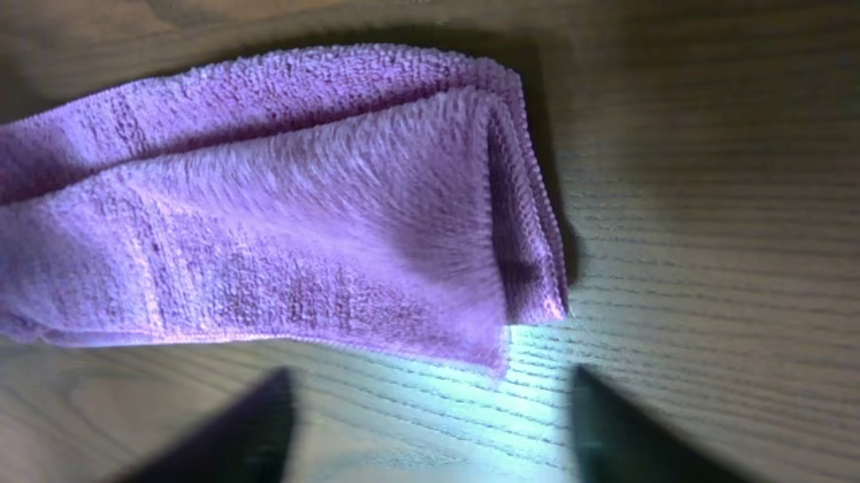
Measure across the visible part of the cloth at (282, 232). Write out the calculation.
True size ≈ 11.0 cm
Endpoints: (277, 337), (292, 51)
Size in pixels = sqrt((292 - 277)^2 + (337 - 51)^2) = 286 px
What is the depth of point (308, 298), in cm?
16.7
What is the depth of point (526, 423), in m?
0.17
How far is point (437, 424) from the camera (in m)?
0.18
